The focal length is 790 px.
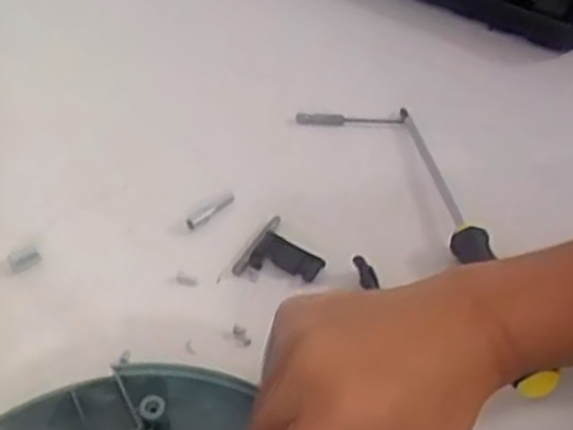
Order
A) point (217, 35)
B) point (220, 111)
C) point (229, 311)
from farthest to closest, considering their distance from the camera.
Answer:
point (217, 35) → point (220, 111) → point (229, 311)

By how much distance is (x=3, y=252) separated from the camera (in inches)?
18.87

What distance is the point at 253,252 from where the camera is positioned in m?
0.466

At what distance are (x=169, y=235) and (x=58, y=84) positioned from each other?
0.149 meters

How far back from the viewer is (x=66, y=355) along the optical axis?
17.16 inches

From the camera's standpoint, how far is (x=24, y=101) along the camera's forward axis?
1.728ft

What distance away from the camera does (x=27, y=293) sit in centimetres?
46.1

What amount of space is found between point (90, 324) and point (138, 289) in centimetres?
3.3

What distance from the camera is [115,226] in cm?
49.0

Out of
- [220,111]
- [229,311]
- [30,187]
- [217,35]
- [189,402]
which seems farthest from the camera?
[217,35]

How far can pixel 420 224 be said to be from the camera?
0.488 metres

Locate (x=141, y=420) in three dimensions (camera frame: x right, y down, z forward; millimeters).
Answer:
(-68, 96, 378)

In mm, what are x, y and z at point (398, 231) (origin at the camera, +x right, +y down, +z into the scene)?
(69, 10, 487)

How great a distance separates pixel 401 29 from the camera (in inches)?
23.32

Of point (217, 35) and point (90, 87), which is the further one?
point (217, 35)

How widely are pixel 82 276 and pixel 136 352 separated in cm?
6.3

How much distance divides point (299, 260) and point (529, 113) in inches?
8.77

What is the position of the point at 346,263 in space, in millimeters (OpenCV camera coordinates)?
(35, 28, 461)

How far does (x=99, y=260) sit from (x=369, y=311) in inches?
7.69

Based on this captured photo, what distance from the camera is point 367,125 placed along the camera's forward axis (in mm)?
536

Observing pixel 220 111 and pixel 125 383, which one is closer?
pixel 125 383

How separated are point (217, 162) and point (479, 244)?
0.569 ft

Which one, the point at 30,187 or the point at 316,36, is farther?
the point at 316,36
